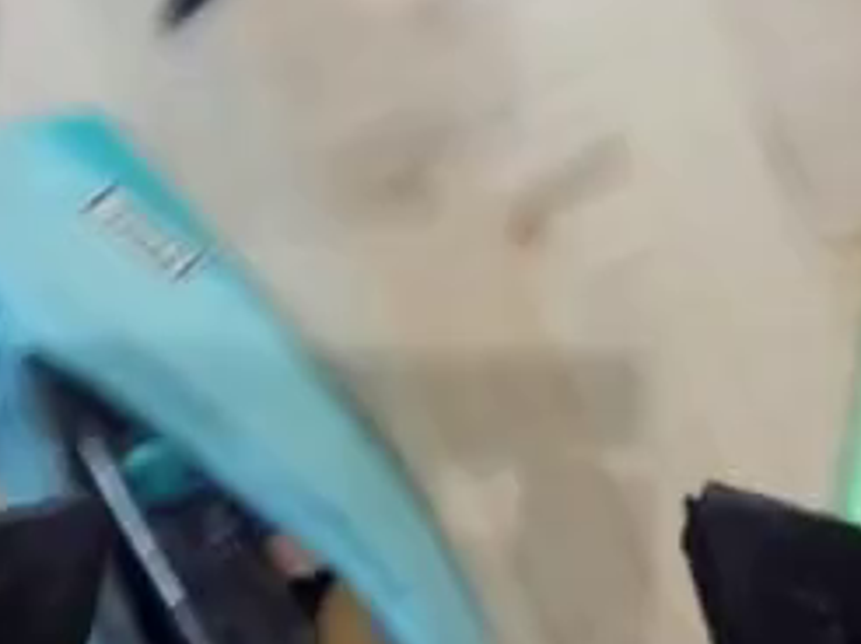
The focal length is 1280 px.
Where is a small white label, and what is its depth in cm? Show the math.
Position in the image: (173, 257)
Edges: (95, 197), (191, 267)
Size in the image = √((191 - 95)² + (267 - 197)²) = 119 px
Real size ≈ 3.2 cm
Depth = focal length × real size / size in the image = 1280 × 3.2 / 119 = 34.4 cm
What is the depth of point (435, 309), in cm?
40.9
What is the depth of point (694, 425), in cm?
42.3
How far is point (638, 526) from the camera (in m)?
0.425
